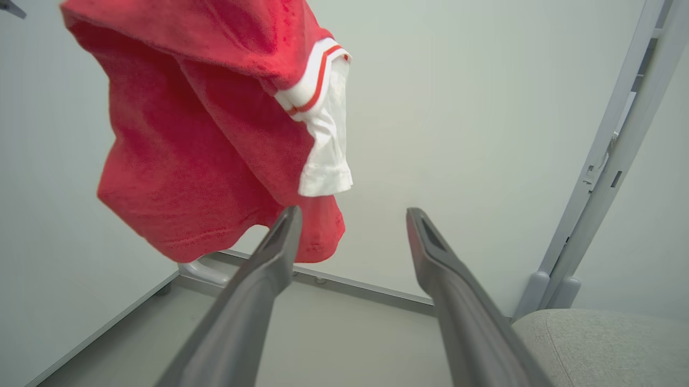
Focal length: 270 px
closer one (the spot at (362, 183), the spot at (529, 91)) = The spot at (529, 91)
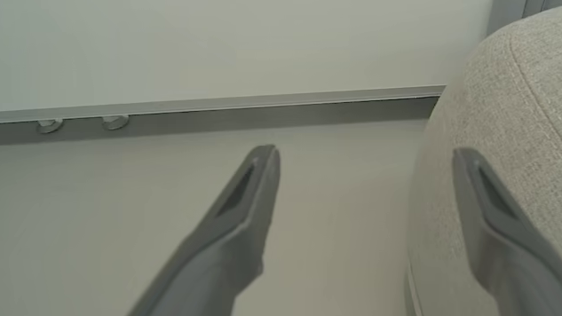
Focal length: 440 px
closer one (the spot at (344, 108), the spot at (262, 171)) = The spot at (262, 171)
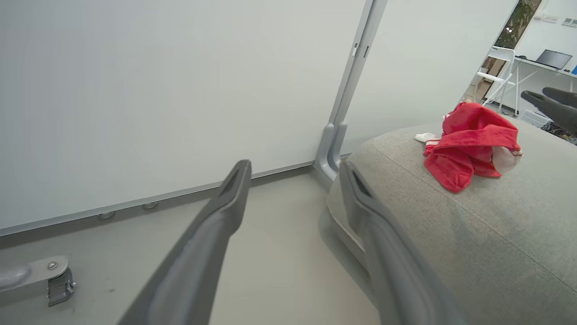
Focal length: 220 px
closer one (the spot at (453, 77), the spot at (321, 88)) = The spot at (321, 88)
